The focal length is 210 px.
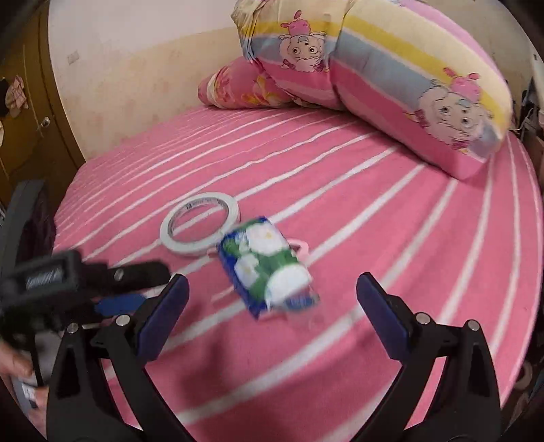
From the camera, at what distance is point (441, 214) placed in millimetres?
190

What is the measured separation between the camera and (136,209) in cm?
29.5

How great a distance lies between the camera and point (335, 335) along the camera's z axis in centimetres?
13.0

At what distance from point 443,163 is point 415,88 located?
4.80 inches

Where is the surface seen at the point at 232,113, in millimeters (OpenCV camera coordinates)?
(-138, -365, 655)

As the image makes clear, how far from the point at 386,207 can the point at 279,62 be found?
35.6 cm

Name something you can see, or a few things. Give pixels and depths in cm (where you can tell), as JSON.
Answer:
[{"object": "white tape roll", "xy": [199, 223], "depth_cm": 24.5}, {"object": "pink striped bed", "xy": [391, 218], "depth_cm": 20.4}, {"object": "wooden door", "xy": [24, 112]}]

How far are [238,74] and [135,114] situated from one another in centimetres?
100.0

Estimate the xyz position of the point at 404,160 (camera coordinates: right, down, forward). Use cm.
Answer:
(21.6, -9.5, 28.5)

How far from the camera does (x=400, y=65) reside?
7.89 inches

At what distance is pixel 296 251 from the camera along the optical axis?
0.19 m

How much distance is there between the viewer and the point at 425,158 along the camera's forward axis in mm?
269

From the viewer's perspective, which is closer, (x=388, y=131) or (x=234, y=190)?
(x=234, y=190)

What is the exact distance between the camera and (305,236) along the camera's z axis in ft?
0.67

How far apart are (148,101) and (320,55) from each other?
1.32 metres

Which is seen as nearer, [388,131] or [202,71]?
[388,131]

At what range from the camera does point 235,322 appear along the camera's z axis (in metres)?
0.15

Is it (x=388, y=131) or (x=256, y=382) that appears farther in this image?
(x=388, y=131)
